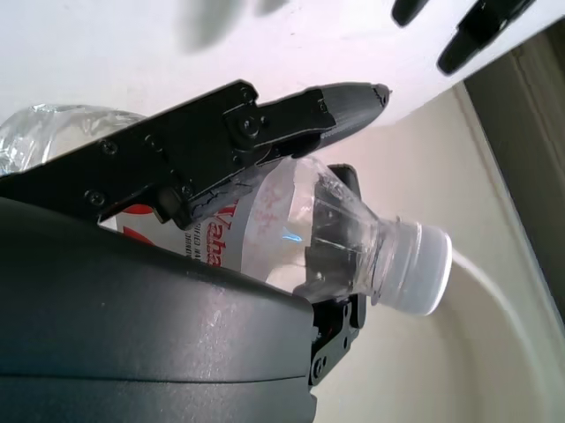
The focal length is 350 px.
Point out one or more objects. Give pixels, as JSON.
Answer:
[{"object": "bottle", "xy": [291, 231]}, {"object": "cap", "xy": [422, 270]}]

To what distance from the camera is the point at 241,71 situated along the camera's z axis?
39.7cm
